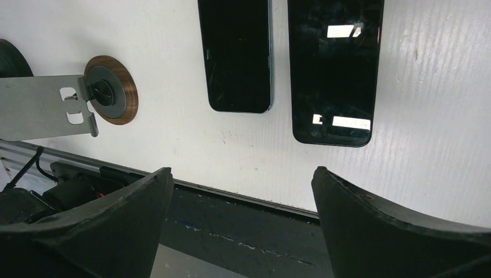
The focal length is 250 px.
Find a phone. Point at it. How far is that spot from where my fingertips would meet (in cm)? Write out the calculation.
Where the fingertips would meet: at (243, 171), depth ≈ 14.9 cm
Phone: at (334, 26), depth ≈ 20.2 cm
Ahead = object depth − fingertip depth = 20.2 − 14.9 = 5.3 cm
Right of the fingertips ≈ 7.3 cm
Down from the fingertips ≈ -11.1 cm
Total distance = √(ahead² + right² + down²) = √(5.3² + 7.3² + (-11.1)²) = 14.3 cm
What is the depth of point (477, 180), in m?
0.207
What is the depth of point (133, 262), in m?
0.096
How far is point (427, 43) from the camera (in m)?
0.186
